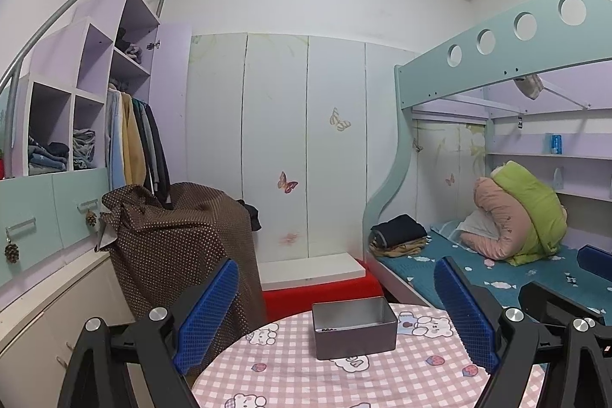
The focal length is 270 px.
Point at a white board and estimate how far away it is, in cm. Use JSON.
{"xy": [336, 95], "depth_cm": 166.7}
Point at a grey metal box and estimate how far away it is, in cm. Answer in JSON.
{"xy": [357, 315], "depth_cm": 49.4}
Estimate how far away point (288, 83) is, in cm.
157.4
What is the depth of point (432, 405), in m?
0.27
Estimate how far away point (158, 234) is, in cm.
75.1
